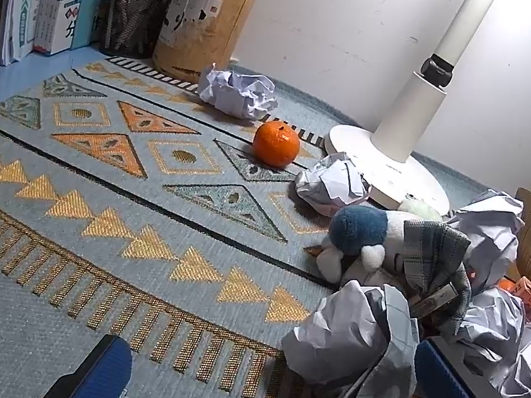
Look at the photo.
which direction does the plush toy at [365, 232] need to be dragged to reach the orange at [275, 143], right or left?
left
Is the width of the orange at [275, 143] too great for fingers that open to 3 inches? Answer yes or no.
no
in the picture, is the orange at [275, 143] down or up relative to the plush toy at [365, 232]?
up
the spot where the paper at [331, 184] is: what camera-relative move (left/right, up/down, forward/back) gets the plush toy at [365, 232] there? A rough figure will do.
0 inches left, 1 inch up and 2 inches forward
